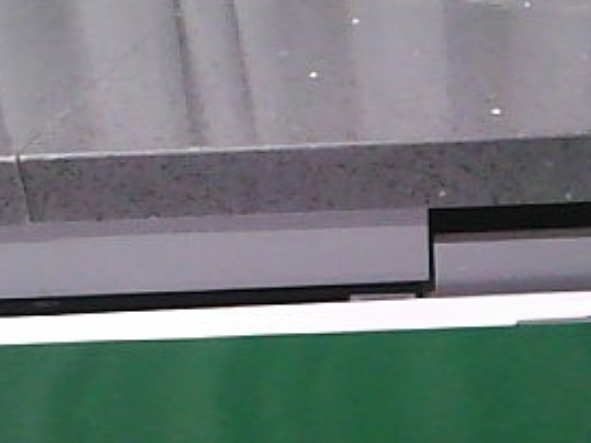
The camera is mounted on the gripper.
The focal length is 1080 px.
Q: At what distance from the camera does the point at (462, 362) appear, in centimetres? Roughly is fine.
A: Relative to the camera, the point at (462, 362) sits at a depth of 40 cm.
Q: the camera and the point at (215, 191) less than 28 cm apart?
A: no
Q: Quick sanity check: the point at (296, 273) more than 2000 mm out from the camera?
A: no
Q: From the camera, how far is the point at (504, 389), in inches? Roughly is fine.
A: Along the camera's viewing axis, the point at (504, 389) is 15 in out.
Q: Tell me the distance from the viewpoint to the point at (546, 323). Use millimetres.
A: The point at (546, 323) is at a depth of 422 mm.
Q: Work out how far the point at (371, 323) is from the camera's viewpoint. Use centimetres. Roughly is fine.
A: The point at (371, 323) lies at roughly 60 cm from the camera.
